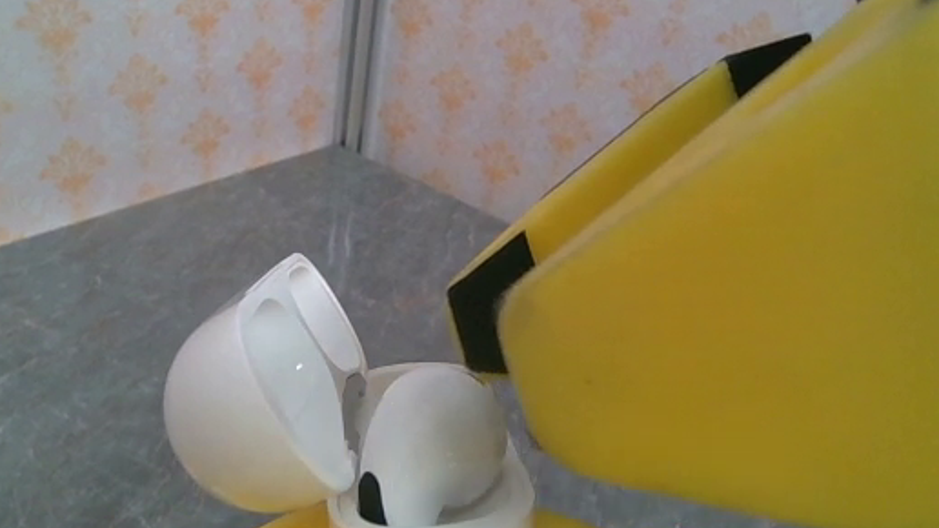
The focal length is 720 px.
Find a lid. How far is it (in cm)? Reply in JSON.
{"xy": [255, 390], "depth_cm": 6.2}
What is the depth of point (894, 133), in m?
0.038
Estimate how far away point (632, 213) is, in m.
0.051
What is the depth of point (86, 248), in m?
0.584
